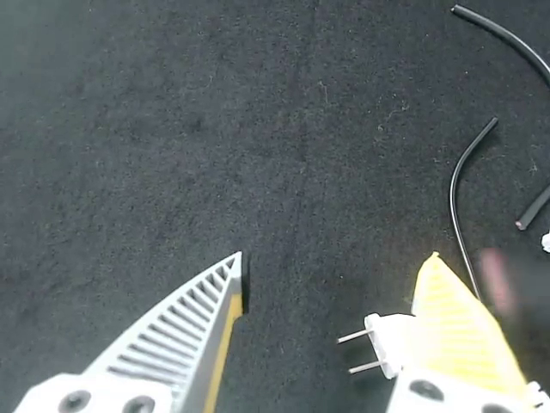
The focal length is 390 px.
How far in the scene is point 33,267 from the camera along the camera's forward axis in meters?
0.20

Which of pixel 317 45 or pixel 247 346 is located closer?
pixel 247 346

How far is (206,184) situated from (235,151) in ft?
0.08

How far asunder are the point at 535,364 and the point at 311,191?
0.382 feet

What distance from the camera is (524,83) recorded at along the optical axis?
0.676 feet

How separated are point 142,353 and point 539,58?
0.24 m

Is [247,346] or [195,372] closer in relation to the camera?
[195,372]

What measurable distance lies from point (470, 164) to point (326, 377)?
121 millimetres

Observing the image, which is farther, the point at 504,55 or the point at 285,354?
the point at 504,55

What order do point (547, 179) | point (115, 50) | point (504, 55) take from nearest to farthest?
point (547, 179) < point (504, 55) < point (115, 50)

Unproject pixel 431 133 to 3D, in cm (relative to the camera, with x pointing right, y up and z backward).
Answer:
(8.5, 3.5, -20.1)

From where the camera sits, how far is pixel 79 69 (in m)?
0.26

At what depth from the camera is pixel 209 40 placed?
0.26 metres

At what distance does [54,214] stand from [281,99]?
0.14 m

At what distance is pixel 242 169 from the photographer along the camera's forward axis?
0.21 meters

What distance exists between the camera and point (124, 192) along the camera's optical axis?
21.5cm

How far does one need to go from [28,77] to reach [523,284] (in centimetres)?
31.2

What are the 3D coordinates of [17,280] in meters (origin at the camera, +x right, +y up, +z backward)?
(-0.127, -0.040, -0.201)

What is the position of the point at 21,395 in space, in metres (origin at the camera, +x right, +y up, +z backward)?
(-0.111, -0.087, -0.176)

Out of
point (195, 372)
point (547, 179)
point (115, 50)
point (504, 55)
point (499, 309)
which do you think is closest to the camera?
point (195, 372)

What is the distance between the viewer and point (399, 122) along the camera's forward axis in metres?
0.21

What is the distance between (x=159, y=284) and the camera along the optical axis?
0.619 ft

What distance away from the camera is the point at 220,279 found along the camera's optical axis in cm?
11.1
